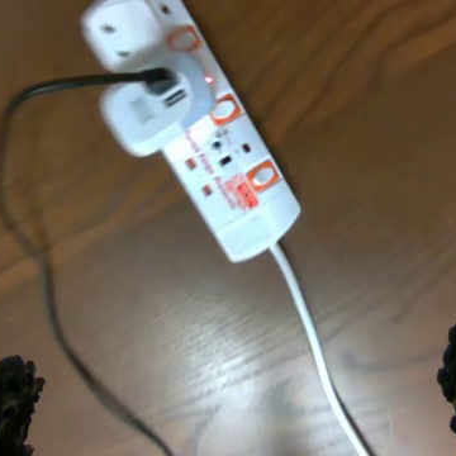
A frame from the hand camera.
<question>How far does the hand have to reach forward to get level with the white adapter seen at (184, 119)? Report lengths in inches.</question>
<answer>Moving straight along its axis, the tool tip reaches the level of the white adapter seen at (184, 119) after 7.4 inches.</answer>
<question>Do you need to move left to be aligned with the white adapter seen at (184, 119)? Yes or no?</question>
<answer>yes</answer>
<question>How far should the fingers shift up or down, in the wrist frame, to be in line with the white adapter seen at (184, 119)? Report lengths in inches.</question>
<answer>To bring the jaws onto the white adapter seen at (184, 119) vertically in the wrist view, the gripper should travel 1.0 inches up.</answer>
